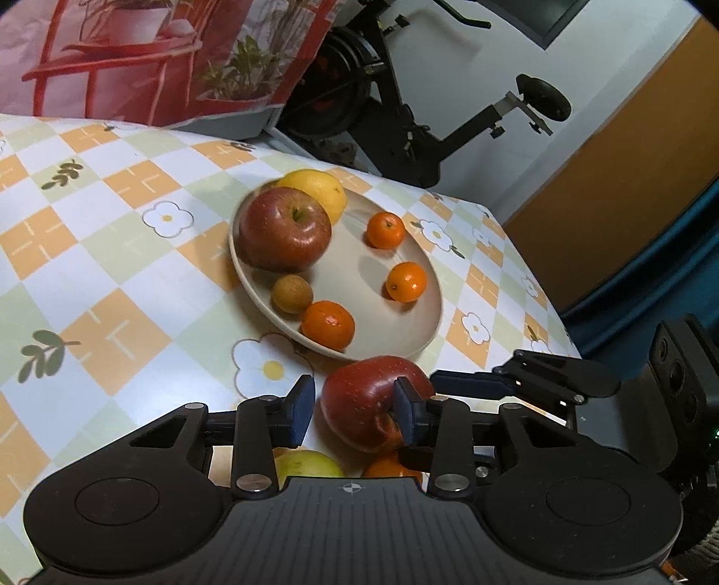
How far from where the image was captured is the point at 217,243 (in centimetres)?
24.7

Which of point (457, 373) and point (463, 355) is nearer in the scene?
point (457, 373)

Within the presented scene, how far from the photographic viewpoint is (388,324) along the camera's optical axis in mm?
283

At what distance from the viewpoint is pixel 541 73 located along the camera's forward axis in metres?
0.933

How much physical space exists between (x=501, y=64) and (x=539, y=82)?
1.340 ft

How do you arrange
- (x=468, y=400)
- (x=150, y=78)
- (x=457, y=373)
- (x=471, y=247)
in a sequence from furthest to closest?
(x=150, y=78) > (x=471, y=247) > (x=468, y=400) > (x=457, y=373)

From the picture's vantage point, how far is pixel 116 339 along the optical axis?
167 millimetres

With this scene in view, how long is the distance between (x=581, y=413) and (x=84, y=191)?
402 mm

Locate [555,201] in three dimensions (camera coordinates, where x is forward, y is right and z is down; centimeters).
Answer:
(73.2, 53.0, -26.7)

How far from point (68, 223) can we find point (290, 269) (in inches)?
7.20

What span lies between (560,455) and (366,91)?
4.226ft

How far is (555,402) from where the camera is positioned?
18.4cm

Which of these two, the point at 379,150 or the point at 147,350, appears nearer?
the point at 147,350

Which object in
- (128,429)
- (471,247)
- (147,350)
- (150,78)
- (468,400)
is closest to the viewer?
(128,429)

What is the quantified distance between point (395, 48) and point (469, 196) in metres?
0.751

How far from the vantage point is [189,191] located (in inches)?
10.34

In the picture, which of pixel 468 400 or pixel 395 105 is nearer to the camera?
pixel 468 400

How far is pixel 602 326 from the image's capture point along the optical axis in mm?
759

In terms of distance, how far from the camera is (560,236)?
0.768 meters

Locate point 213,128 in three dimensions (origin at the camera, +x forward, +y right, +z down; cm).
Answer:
(90.4, -44.5, -55.9)

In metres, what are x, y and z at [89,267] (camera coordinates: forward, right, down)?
(0.177, -0.180, -0.025)

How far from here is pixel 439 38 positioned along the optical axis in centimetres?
103.6
